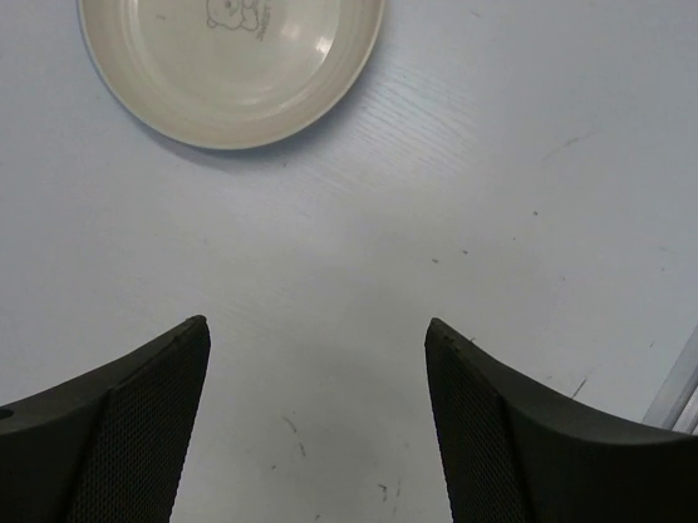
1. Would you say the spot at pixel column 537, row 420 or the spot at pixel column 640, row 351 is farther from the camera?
spot at pixel column 640, row 351
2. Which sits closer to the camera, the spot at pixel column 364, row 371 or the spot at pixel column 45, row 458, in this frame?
spot at pixel column 45, row 458
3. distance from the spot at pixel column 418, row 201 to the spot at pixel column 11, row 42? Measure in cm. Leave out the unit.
31.3
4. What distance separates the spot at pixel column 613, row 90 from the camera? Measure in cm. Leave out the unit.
34.6
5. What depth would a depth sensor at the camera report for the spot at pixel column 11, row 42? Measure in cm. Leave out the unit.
34.7
